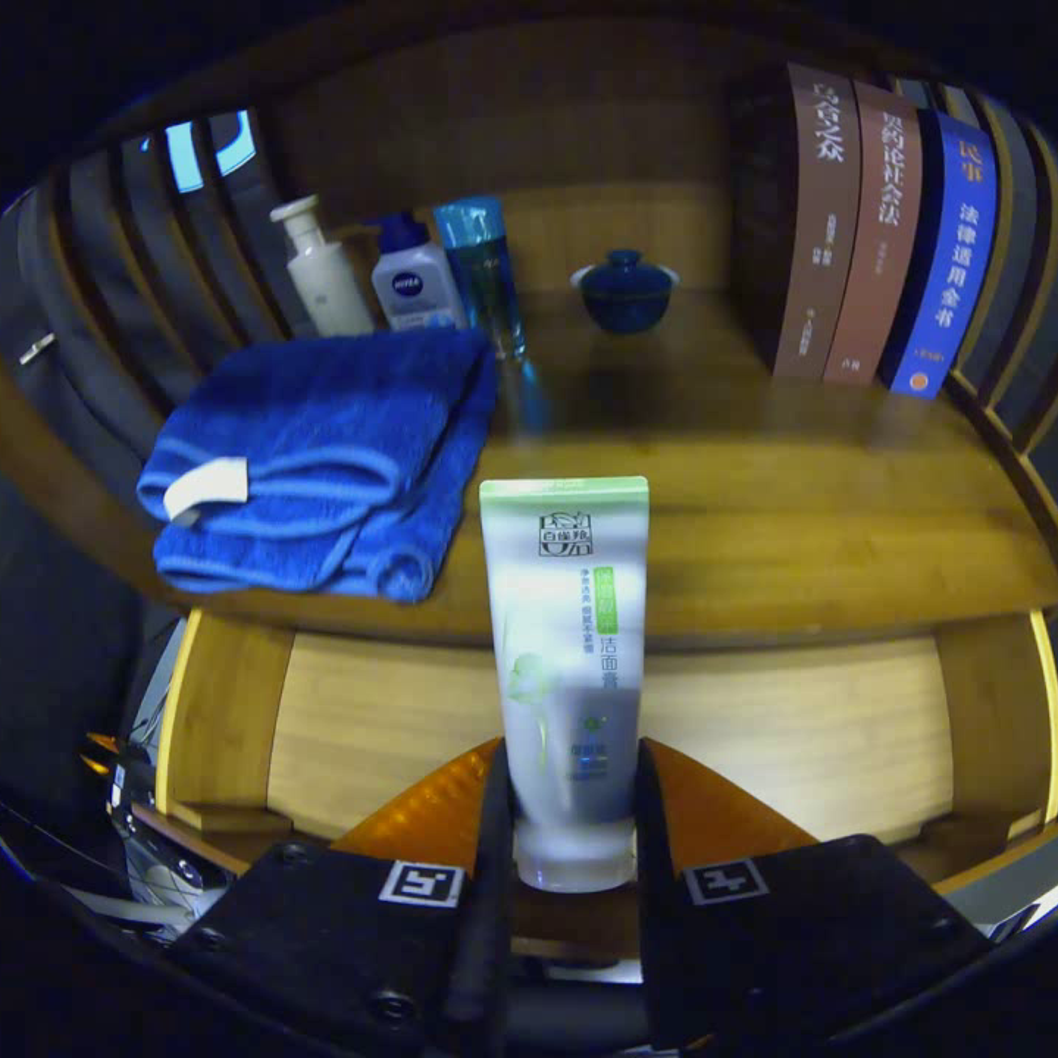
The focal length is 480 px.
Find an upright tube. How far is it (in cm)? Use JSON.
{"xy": [566, 647], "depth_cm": 10.6}
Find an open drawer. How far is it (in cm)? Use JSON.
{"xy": [801, 735], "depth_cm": 25.9}
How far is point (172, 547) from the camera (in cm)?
18.9
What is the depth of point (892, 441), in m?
0.240
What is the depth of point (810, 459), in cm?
23.8
